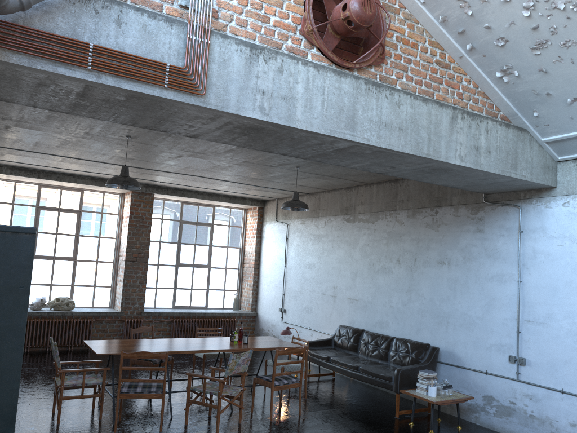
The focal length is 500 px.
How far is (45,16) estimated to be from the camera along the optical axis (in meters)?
3.54

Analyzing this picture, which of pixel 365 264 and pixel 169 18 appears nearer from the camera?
pixel 169 18

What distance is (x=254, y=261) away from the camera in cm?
1366

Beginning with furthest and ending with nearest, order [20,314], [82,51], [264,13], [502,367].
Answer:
[502,367] > [264,13] > [82,51] > [20,314]

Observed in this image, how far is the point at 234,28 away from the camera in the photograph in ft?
14.5

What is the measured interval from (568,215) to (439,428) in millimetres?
3419

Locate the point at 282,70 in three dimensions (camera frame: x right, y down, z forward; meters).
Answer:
(-0.06, -1.32, 4.54)

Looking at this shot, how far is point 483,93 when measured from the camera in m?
6.18

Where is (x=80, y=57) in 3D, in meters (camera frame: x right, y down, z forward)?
(-1.52, -1.16, 3.65)

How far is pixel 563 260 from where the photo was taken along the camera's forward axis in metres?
6.53

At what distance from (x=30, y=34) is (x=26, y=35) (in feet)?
0.12

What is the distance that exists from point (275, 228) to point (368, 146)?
815 centimetres

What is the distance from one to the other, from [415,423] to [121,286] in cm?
760

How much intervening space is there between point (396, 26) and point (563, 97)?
2100mm

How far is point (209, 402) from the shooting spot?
23.0 ft

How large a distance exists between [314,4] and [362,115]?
1.31 m

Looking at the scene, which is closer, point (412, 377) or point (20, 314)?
point (20, 314)

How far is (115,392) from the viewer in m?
7.90

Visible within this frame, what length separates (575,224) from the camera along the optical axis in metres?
6.45

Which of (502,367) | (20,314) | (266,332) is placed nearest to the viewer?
(20,314)

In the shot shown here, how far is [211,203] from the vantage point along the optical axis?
13552 mm

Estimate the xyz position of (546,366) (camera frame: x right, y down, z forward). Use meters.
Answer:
(3.40, 1.98, 6.57)
